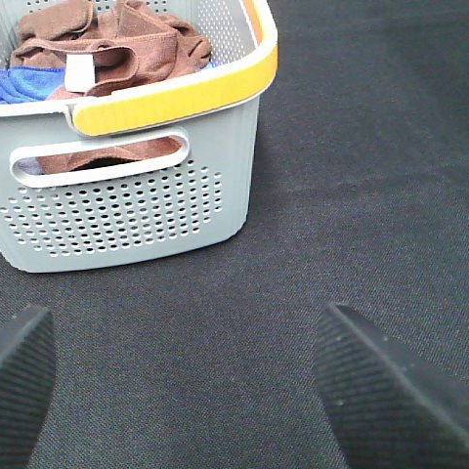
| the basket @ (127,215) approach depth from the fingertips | 25.7 cm |
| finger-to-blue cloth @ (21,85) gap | 44.2 cm |
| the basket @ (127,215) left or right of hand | left |
